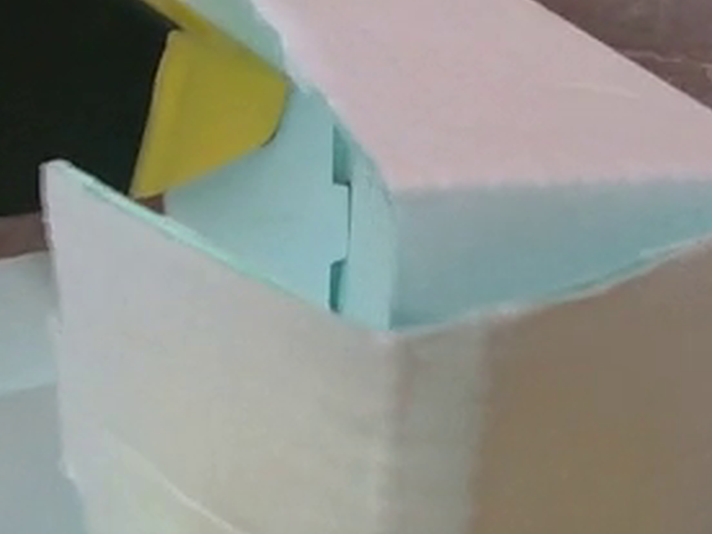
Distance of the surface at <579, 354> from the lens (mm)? Around 74 mm
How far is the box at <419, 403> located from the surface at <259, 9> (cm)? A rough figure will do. Around 7 cm
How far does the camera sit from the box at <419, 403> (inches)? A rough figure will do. Around 3 in
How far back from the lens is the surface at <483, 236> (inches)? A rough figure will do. Around 3 in
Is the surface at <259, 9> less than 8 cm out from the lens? No
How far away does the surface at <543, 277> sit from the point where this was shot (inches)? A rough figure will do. Around 3 in
